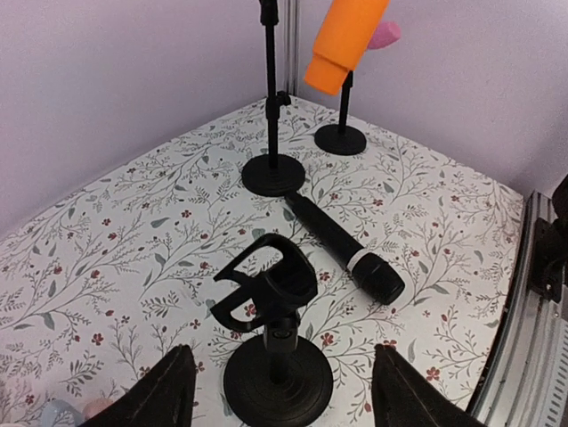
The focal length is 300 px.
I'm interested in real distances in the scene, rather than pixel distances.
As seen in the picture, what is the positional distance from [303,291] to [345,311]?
227 millimetres

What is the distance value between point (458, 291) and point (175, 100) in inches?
25.77

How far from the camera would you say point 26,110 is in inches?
14.74

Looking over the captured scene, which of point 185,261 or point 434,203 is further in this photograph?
point 434,203

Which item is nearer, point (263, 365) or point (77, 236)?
point (263, 365)

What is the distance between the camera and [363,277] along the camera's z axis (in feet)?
1.139

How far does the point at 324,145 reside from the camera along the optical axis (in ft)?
1.983

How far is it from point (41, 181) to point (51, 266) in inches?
7.74

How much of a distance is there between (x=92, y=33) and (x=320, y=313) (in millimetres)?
590

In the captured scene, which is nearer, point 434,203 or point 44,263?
point 44,263

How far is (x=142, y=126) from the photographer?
1.923ft

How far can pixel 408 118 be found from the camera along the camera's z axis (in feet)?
2.258

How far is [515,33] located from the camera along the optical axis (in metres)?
0.408

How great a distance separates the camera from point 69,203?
18.81 inches

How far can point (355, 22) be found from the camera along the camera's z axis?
15.2 cm

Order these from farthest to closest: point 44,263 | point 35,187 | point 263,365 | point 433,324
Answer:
point 35,187 → point 44,263 → point 433,324 → point 263,365

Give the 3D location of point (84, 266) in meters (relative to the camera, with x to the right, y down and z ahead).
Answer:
(-0.296, 0.080, 0.379)

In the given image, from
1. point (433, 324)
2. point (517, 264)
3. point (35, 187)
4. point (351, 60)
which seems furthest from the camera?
point (35, 187)

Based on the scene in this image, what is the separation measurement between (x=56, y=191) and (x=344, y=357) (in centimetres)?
58.9

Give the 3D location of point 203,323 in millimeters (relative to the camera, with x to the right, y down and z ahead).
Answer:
(-94, 129, 333)

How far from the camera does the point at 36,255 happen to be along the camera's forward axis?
386 mm

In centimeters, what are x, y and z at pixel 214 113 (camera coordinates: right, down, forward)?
(-17.5, -25.0, 72.1)

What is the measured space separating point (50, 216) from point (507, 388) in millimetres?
759
